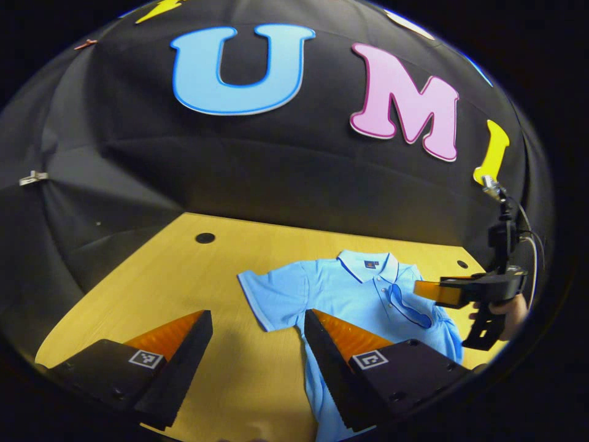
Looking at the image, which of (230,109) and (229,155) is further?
(229,155)

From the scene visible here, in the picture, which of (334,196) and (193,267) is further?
(334,196)

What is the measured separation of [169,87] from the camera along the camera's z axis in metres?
0.269

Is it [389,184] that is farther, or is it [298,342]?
[389,184]

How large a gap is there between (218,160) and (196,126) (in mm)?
108

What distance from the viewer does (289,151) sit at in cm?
41.0

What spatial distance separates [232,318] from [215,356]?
0.079m

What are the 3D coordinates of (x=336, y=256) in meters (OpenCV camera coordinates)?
(0.105, 0.096, 0.467)

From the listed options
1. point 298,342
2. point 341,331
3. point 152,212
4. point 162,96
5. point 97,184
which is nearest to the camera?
point 341,331

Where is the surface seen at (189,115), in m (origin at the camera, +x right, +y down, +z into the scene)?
(-0.216, -0.271, 0.329)

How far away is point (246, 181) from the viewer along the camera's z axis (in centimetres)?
46.4

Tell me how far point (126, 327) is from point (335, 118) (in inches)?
23.11

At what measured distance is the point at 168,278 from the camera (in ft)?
1.001

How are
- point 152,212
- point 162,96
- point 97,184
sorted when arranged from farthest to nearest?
1. point 152,212
2. point 97,184
3. point 162,96

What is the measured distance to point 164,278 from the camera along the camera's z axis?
30.2 cm

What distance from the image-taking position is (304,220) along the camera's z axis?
1.816ft

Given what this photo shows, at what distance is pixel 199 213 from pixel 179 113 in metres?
0.343

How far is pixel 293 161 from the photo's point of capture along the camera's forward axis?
1.402 ft

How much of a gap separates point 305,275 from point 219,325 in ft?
0.686

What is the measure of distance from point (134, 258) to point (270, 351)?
369mm

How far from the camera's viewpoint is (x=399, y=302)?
0.333 m

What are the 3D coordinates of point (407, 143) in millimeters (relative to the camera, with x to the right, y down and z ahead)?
(280, -207, 382)

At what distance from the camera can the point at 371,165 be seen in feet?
1.400
